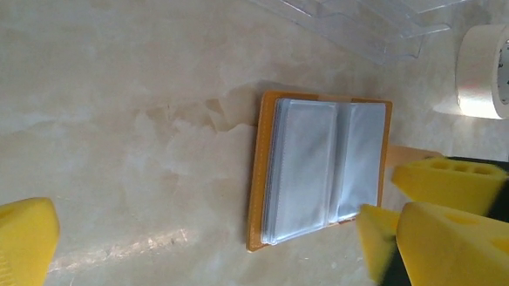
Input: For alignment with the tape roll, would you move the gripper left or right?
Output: Right.
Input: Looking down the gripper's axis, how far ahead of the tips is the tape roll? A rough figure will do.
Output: 0.29 m.
